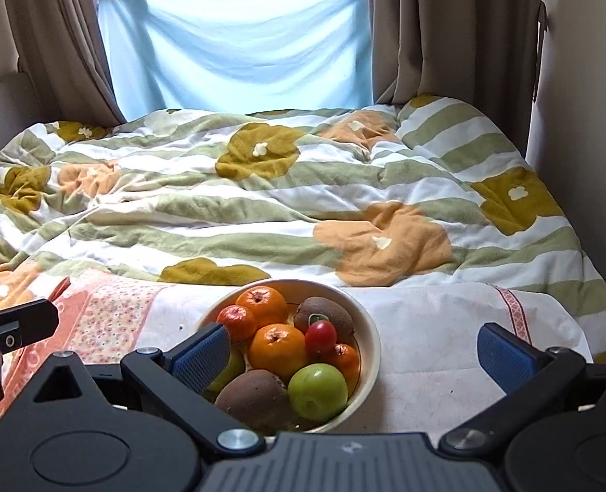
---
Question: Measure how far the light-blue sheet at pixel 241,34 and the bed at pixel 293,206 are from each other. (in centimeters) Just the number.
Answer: 90.9

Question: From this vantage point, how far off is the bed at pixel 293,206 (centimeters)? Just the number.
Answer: 90.4

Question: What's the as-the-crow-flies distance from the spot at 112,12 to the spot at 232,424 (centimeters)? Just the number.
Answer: 181.1

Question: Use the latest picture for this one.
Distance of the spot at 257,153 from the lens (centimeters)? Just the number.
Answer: 104.8

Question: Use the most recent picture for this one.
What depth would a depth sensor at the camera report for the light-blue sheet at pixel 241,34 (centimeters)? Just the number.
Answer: 137.3

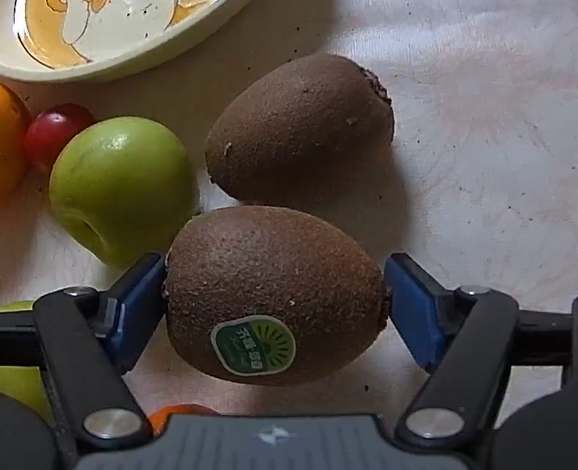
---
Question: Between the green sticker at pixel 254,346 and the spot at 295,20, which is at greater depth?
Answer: spot at 295,20

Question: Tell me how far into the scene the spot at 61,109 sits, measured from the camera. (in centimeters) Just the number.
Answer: 21.2

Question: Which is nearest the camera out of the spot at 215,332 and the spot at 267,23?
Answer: spot at 215,332

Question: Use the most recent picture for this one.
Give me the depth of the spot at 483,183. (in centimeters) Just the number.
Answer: 18.6

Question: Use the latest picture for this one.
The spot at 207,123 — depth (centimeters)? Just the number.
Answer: 22.0

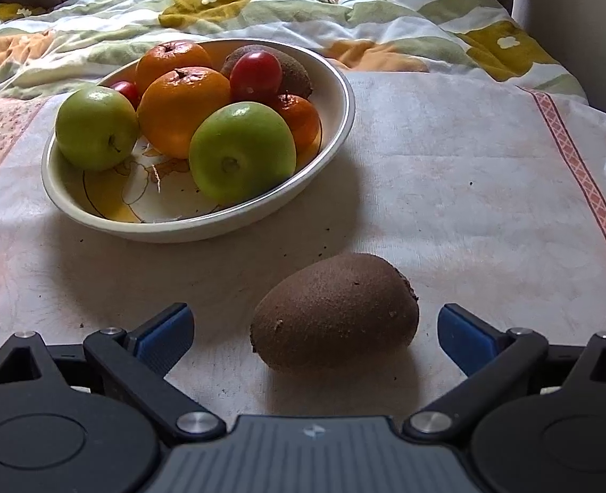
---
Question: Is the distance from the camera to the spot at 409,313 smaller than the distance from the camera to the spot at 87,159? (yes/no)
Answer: Yes.

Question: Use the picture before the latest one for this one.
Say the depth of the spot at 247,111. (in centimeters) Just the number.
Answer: 17.8

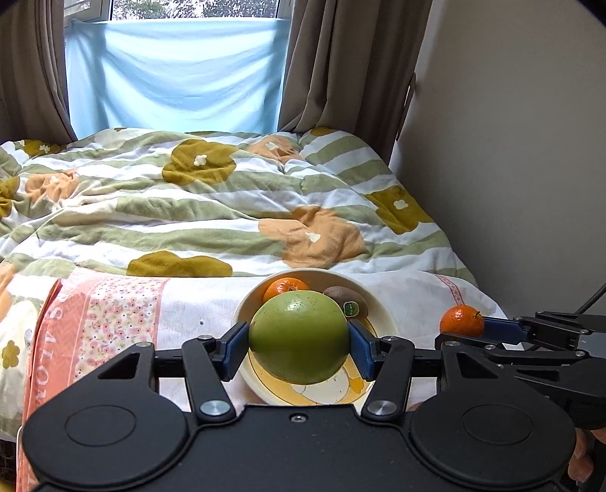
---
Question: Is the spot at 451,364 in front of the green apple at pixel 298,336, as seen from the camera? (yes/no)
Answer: Yes.

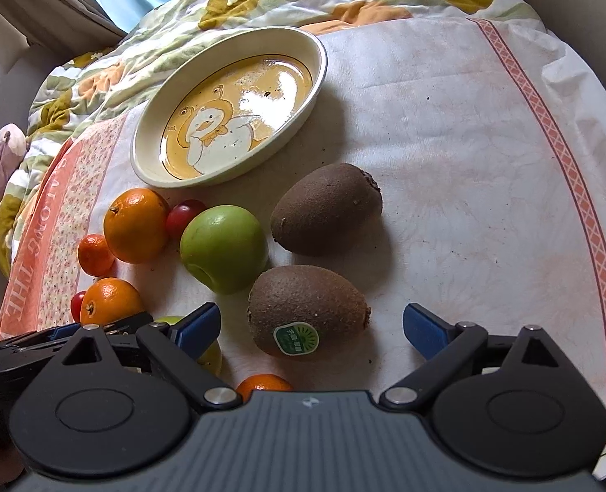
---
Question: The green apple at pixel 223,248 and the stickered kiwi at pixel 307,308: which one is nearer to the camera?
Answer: stickered kiwi

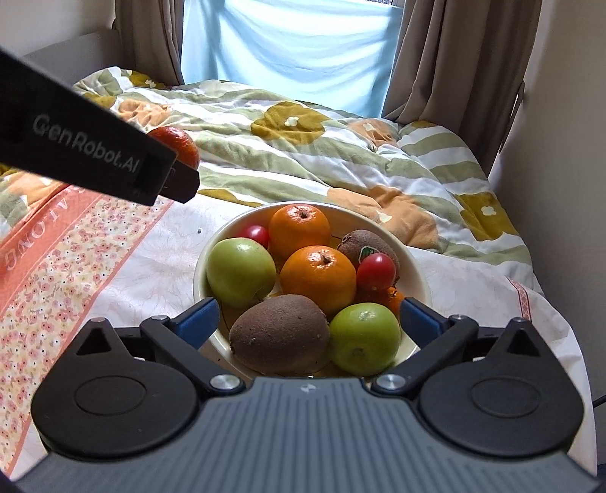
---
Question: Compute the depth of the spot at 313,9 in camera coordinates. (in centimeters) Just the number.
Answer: 106.2

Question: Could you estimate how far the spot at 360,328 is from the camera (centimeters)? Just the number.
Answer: 17.5

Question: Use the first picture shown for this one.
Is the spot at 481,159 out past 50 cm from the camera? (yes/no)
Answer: Yes.

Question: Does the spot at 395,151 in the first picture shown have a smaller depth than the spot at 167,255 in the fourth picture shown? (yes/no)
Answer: No.

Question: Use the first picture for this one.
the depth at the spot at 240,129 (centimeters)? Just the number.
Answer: 114.1

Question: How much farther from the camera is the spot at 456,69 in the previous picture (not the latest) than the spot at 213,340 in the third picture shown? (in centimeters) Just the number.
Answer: 3.5

